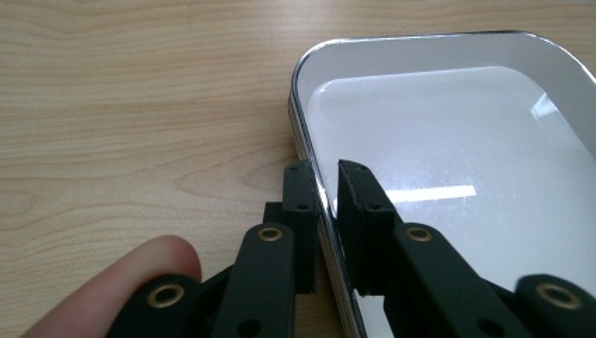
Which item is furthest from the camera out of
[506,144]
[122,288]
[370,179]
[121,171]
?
[506,144]

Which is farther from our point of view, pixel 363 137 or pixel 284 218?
pixel 363 137

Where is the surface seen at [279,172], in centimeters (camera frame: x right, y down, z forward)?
(-0.9, 0.1, 13.8)

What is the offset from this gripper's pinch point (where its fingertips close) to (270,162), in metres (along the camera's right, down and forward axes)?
(-0.022, -0.010, 0.027)

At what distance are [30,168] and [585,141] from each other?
0.871ft

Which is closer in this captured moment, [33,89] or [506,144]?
[33,89]

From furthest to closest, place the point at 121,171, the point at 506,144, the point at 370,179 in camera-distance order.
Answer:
the point at 506,144 > the point at 121,171 > the point at 370,179

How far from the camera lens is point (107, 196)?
4.86 inches

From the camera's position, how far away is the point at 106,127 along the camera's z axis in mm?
137

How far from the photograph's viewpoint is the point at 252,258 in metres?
0.062

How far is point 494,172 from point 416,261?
11.7 centimetres

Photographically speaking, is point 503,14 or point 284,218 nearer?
point 284,218

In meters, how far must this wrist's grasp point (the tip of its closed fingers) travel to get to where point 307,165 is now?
0.021

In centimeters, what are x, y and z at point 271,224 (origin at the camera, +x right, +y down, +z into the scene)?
(-0.6, 1.3, 7.3)

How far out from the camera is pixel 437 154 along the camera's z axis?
151mm

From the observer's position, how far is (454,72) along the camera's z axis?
17.3 cm

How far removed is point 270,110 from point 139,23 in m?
0.091

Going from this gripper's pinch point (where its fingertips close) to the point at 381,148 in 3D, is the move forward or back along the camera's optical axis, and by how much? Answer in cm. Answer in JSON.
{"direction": "forward", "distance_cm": 3.3}

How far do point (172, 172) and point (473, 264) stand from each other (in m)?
0.128

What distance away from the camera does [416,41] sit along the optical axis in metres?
0.142

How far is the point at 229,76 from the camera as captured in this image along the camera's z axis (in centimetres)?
15.9

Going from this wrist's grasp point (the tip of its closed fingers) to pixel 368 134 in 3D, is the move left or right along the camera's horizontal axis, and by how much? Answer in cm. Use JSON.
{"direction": "right", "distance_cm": 2.5}

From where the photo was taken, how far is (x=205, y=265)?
117mm

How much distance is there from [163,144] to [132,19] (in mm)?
85

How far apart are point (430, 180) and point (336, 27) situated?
0.111 m

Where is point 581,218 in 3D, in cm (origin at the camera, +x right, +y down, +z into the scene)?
(13.1, 2.3, 14.0)

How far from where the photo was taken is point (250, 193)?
0.132m
